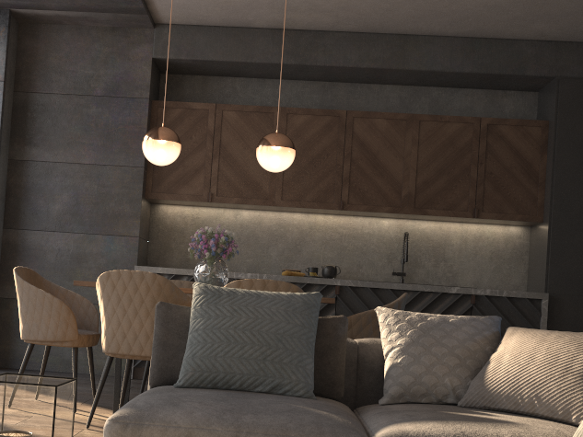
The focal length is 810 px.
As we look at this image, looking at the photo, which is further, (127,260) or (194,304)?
(127,260)

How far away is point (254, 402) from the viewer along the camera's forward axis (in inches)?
106

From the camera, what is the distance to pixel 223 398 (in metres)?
2.73

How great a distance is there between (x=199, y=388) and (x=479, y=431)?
101cm

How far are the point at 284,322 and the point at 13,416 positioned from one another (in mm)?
1740

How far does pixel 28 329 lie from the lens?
4.64 metres

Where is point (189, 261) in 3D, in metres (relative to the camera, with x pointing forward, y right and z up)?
(7.34, -0.93, -0.39)

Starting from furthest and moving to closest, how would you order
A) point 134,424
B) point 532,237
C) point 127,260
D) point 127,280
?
point 532,237, point 127,260, point 127,280, point 134,424

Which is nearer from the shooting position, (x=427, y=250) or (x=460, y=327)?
(x=460, y=327)

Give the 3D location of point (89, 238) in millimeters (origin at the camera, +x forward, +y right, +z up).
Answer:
(6858, -1726, -170)

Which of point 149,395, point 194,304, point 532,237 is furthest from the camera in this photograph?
point 532,237

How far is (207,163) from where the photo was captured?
23.2ft

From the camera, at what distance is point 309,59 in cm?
705

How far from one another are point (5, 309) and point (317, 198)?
285 cm

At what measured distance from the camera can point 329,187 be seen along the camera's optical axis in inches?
279

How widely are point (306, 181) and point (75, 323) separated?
9.77ft

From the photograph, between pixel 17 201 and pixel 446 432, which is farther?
pixel 17 201

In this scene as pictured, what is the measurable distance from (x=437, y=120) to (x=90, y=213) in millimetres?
3071

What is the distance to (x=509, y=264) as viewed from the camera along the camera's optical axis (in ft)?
24.2

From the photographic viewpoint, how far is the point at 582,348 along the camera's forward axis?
116 inches

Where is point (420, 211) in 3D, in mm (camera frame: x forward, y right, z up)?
(7061, 1089, 57)

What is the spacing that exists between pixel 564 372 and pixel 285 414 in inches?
39.6

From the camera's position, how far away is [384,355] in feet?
10.7
